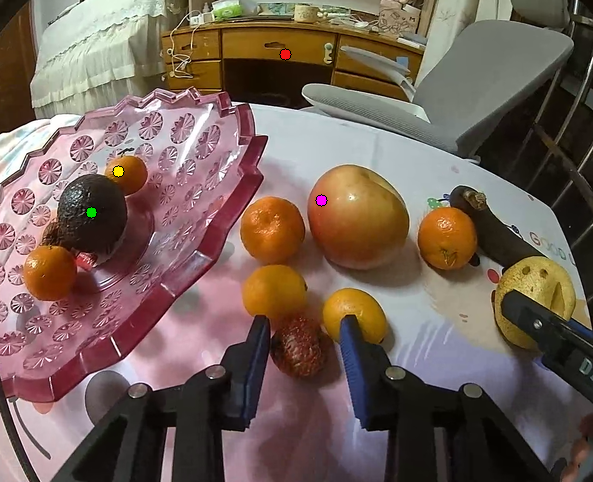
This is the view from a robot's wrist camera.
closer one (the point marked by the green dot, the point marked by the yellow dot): the point marked by the green dot
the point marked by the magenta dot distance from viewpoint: 0.15 meters
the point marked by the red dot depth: 0.87 meters
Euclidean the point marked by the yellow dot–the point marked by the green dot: 0.05 meters
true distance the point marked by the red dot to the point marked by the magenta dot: 1.03 meters
